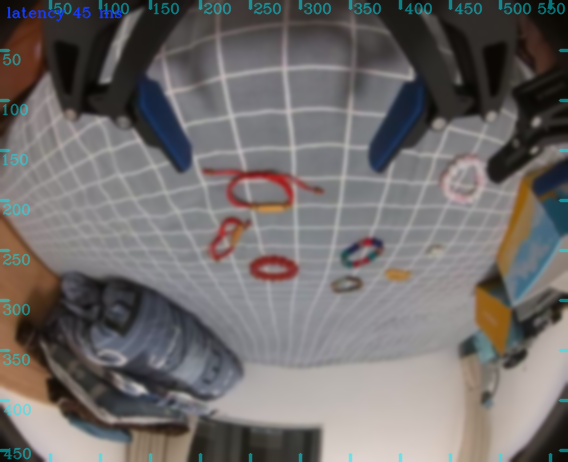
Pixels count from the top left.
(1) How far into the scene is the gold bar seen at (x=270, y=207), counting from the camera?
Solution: 9.4 inches
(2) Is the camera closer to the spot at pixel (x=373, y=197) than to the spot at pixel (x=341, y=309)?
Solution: yep
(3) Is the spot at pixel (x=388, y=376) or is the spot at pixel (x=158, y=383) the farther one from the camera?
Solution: the spot at pixel (x=388, y=376)
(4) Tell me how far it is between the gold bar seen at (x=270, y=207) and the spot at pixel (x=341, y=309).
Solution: 15.6 inches
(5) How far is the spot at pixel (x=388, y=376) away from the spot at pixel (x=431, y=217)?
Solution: 46.7 inches
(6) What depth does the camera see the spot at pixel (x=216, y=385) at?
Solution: 28.8 inches
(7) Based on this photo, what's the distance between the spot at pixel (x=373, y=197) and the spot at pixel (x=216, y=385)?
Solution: 36.8 inches
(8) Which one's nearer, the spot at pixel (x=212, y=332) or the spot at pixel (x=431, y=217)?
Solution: the spot at pixel (x=431, y=217)
